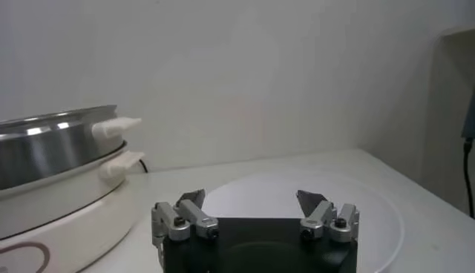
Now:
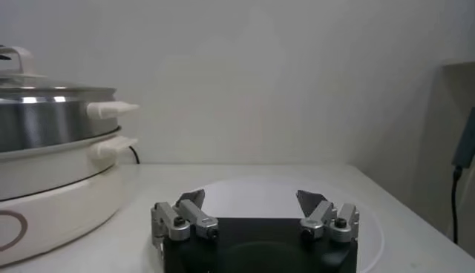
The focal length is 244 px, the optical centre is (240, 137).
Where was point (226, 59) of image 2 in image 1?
[221, 58]
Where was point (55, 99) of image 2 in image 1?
[59, 126]
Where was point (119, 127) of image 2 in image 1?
[125, 142]
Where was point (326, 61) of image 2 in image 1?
[322, 48]
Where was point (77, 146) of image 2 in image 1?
[87, 169]
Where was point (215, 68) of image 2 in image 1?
[211, 69]
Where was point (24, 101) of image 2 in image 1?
[28, 133]
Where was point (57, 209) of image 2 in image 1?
[76, 233]
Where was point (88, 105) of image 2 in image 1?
[92, 127]
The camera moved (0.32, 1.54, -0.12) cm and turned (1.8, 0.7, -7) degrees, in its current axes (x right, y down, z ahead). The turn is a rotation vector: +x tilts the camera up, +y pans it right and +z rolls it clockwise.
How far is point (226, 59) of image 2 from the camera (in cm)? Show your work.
In image 1: (221, 58)
Lens distortion: small
Without the rotation = (221, 58) rotated by (-1.8, -0.7, 7) degrees = (227, 64)
Shift in y = 64 - 59 = 5 px, too small to triangulate
Estimated depth ≈ 66.2 cm
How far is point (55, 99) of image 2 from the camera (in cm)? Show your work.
In image 1: (59, 126)
Lens distortion: small
Without the rotation = (59, 126) rotated by (-1.8, -0.7, 7) degrees = (57, 111)
Shift in y = 111 - 99 = 12 px
Pixels from centre = 111 - 137 = -26 px
Depth = (focal length * move down - pixels from centre * move ahead) / shift = (244 * 1.54 - (-26) * (-0.12)) / 12 = (375.76 - 3.12) / 12 = 372.64 / 12 = 31.1 cm
